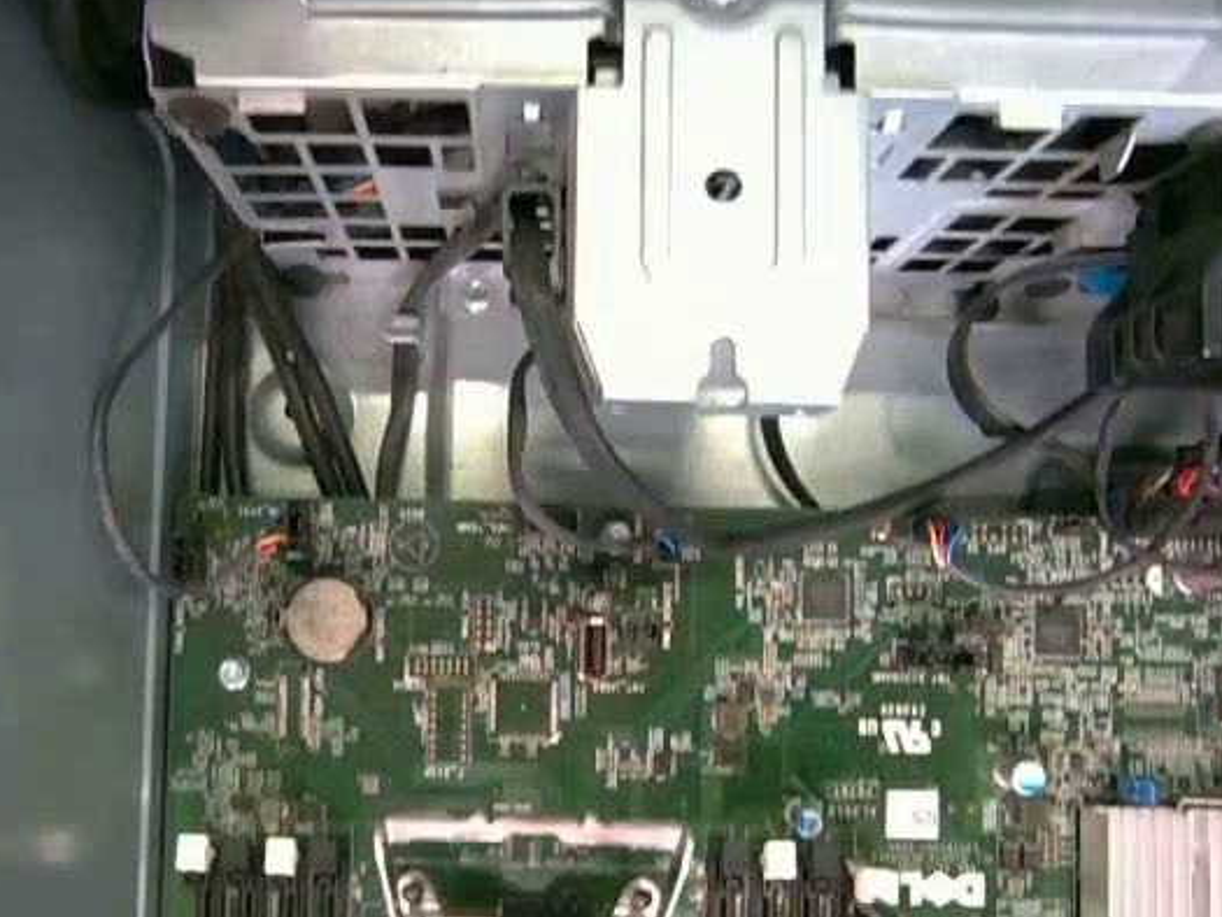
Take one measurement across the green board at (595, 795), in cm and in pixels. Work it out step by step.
Actual size ~ 22.6 cm
Opposite edges: (165, 782), (1077, 811)
Size in pixels = sqrt((1077 - 165)**2 + (811 - 782)**2) = 912 px
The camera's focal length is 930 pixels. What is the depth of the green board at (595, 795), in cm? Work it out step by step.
Distance from the camera = focal length * actual size / size in pixels = 930 * 22.6 / 912 = 23.0 cm
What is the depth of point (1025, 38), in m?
0.153
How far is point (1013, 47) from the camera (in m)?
0.153
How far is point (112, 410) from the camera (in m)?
0.199
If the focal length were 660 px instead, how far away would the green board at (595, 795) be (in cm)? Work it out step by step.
Distance from the camera = focal length * actual size / size in pixels = 660 * 22.6 / 912 = 16.4 cm
